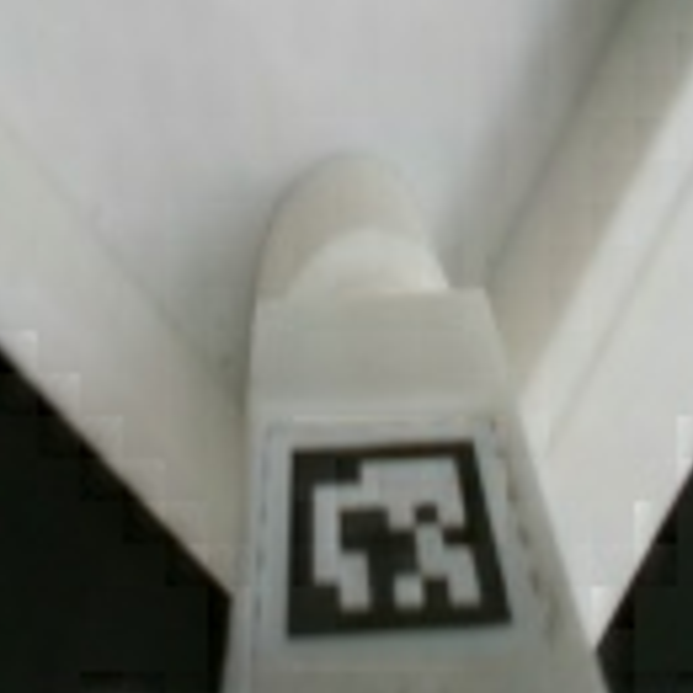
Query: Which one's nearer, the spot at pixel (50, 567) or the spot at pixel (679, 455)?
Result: Going with the spot at pixel (679, 455).
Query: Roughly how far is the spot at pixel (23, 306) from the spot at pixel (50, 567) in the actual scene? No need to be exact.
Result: approx 5 centimeters
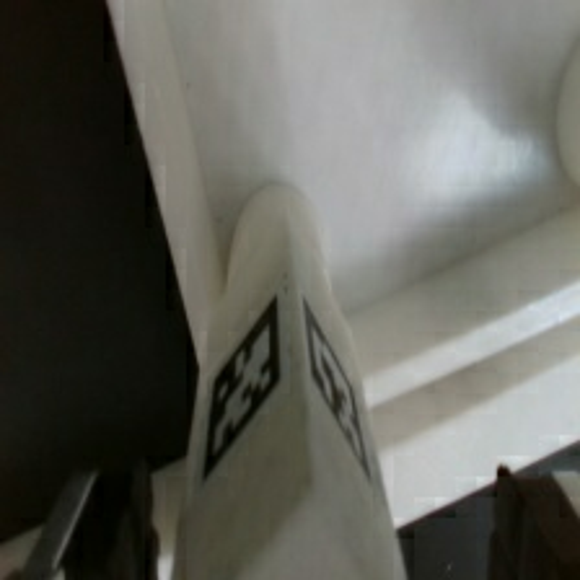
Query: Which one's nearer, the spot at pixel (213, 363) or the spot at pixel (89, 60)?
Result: Going with the spot at pixel (213, 363).
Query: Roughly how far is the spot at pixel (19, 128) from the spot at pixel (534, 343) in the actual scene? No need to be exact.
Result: approx 17 centimeters
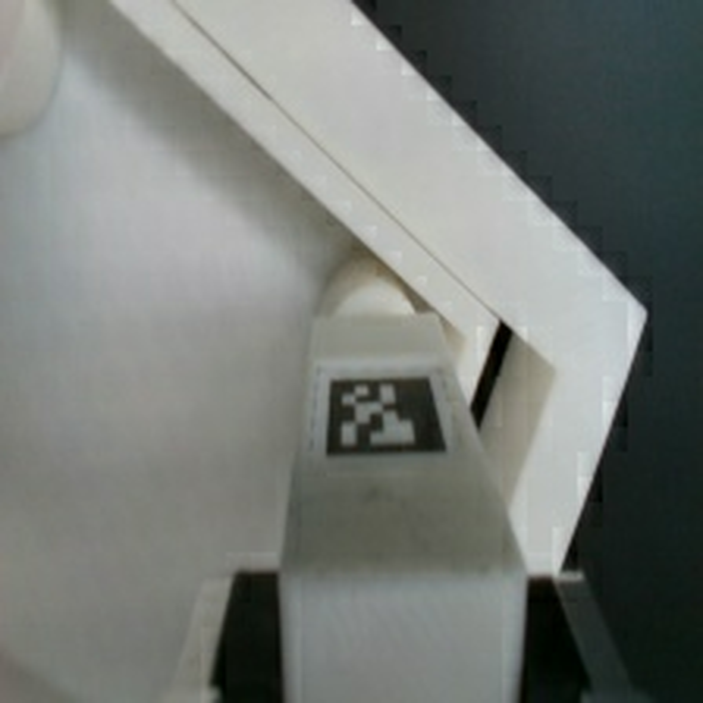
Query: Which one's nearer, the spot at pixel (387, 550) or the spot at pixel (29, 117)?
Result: Going with the spot at pixel (387, 550).
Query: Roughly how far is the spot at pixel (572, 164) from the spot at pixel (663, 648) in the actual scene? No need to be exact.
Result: approx 11 centimeters
